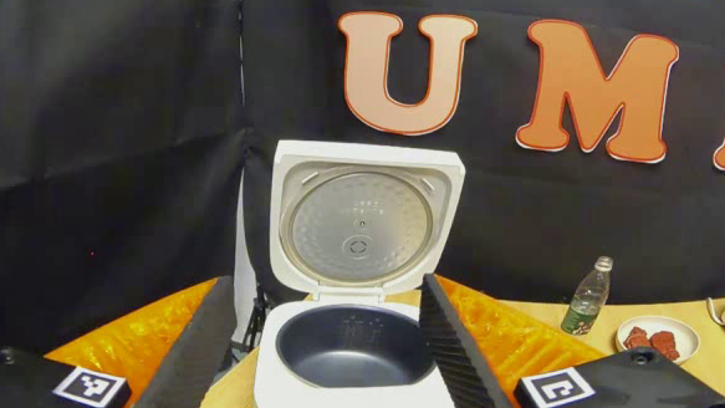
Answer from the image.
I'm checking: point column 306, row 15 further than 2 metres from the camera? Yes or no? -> no
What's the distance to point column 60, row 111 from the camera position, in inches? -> 19.0 inches
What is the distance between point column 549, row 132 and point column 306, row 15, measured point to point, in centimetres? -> 68.1 centimetres
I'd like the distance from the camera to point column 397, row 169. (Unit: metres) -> 0.471 metres
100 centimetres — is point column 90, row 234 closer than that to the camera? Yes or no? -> yes
